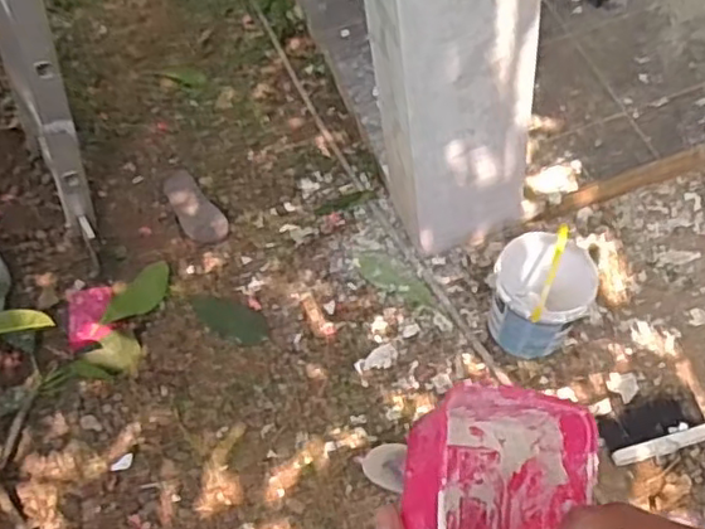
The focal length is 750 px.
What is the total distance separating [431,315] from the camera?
1.650 metres

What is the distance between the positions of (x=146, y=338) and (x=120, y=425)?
0.677 feet

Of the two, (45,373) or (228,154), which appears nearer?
(45,373)

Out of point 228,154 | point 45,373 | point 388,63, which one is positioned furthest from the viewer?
point 228,154

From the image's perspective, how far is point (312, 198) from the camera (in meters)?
1.905

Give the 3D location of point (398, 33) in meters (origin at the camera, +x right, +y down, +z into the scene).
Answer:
(0.079, -0.354, 1.270)

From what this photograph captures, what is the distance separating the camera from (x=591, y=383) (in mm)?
1527

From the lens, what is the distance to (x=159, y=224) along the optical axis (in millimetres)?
1899

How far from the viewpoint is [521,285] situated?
156.2 centimetres

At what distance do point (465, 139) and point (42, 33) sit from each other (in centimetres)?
80.2

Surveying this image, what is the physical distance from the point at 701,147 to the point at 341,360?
984 mm

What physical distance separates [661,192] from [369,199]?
0.697 meters

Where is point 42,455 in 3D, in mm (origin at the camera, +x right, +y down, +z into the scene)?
(-625, 395, 1544)

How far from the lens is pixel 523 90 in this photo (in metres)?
1.448

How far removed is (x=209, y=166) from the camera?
200.4cm

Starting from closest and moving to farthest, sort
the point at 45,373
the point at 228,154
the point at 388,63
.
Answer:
the point at 388,63, the point at 45,373, the point at 228,154

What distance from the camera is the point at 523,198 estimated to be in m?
1.732

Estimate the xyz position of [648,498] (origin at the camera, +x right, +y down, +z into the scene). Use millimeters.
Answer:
(572, 448, 1353)

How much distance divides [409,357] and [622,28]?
1.064m

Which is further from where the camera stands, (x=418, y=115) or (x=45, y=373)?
(x=45, y=373)

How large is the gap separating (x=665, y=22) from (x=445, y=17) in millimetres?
995

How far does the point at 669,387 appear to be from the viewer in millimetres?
1506
